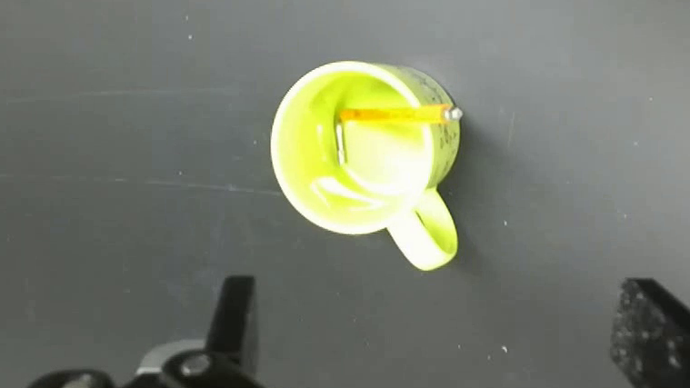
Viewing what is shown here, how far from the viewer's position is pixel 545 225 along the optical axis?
417mm

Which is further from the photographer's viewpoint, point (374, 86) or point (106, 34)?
point (106, 34)

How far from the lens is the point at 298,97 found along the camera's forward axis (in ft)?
1.136

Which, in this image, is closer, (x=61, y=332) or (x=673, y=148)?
(x=673, y=148)

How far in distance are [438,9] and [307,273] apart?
0.196 m

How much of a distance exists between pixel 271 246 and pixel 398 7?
185mm

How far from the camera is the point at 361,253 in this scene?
457 millimetres

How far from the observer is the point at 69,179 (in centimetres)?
51.8

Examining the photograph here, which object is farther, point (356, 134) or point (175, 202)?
point (175, 202)

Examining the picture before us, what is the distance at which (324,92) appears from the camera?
1.195ft

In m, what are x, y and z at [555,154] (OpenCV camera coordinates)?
(0.126, -0.023, 0.408)

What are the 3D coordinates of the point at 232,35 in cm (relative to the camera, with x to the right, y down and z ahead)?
(-7.7, -10.7, 45.4)

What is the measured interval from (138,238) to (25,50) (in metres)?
0.168

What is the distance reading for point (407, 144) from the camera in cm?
39.0

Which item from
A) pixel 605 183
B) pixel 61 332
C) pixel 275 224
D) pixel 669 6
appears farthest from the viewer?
pixel 61 332

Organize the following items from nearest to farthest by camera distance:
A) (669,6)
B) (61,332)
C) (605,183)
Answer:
(669,6) < (605,183) < (61,332)

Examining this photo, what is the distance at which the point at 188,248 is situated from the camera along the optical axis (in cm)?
49.8

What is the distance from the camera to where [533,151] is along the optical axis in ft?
1.347

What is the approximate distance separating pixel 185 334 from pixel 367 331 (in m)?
0.150

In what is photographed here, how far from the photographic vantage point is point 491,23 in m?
0.404

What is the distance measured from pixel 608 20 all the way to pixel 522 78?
0.179 feet

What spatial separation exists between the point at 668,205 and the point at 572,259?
62 millimetres

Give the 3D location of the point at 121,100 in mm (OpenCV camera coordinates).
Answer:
(-166, -69, 491)
